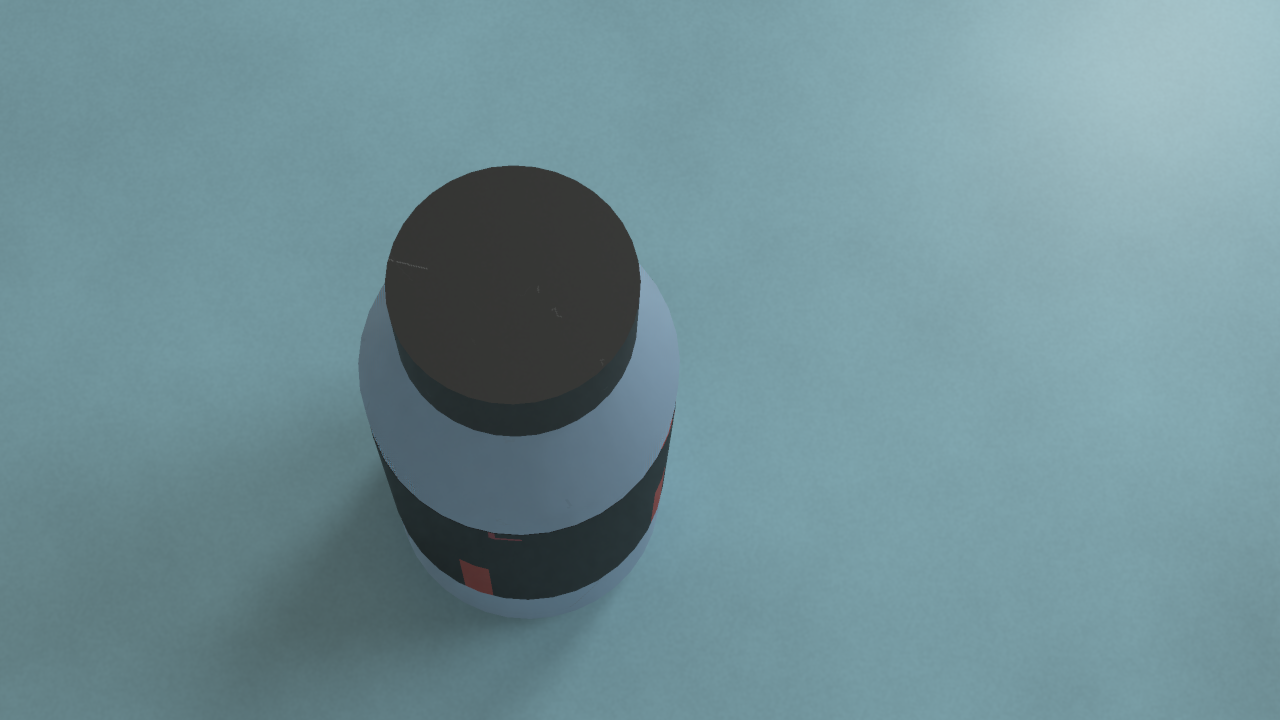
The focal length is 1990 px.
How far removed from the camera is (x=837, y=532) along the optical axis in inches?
12.64

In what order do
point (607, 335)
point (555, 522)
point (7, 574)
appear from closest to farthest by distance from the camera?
point (607, 335)
point (555, 522)
point (7, 574)

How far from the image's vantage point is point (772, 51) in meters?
0.349

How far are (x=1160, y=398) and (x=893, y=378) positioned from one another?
0.146ft

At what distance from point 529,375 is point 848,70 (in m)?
0.139

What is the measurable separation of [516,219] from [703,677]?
0.344ft

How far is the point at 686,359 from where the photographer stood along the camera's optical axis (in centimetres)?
33.0

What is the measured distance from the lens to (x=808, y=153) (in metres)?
0.343

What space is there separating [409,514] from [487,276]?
0.194 feet

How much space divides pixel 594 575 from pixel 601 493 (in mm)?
46

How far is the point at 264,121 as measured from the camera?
0.341m

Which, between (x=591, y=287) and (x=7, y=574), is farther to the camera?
(x=7, y=574)

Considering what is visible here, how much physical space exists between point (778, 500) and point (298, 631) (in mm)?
79

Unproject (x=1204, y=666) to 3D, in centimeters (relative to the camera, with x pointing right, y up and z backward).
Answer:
(9.0, -4.9, -31.6)

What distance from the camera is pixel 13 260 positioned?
1.088 ft

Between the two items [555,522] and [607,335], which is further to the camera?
[555,522]

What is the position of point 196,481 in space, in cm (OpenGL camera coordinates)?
(-7.2, -2.0, -32.0)

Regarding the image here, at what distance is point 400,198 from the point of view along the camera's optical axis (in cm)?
33.7

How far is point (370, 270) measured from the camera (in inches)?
13.11

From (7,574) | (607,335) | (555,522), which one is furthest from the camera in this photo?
(7,574)

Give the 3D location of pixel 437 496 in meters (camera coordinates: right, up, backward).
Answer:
(-0.026, -0.017, -0.254)

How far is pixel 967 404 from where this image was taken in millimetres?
329

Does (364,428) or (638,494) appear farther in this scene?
(364,428)
